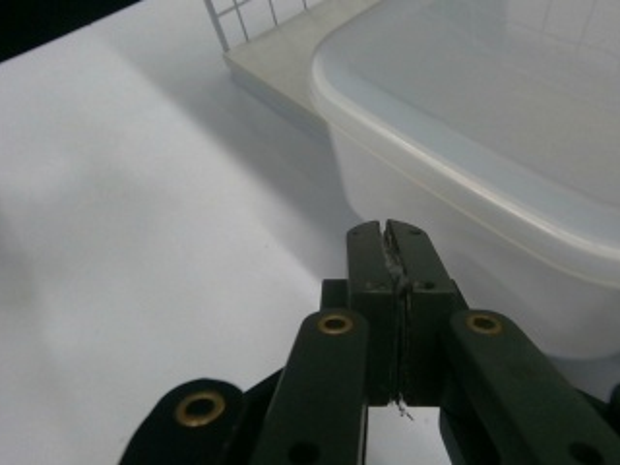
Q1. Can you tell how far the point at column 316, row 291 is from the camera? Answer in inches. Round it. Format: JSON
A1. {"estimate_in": 7}

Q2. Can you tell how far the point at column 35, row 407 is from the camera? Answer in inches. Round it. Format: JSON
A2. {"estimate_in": 7}

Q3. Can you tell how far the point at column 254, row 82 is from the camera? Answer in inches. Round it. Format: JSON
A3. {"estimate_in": 10}

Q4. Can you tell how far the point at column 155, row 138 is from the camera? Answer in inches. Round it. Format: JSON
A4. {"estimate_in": 10}

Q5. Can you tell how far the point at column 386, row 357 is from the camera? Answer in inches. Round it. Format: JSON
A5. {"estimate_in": 3}

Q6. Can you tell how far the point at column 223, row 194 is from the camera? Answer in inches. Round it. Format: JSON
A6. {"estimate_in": 9}

